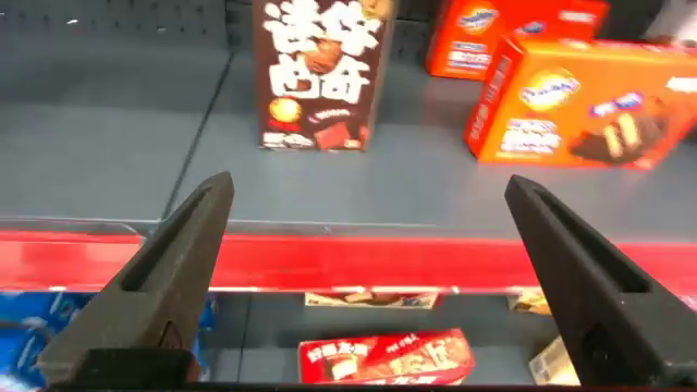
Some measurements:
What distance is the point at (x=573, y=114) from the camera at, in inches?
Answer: 11.7 inches
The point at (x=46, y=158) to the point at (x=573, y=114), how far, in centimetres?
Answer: 42.3 centimetres
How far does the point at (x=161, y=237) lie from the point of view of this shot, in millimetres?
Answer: 87 millimetres
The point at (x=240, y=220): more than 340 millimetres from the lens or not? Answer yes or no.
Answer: No
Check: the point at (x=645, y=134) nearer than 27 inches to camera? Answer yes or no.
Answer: Yes
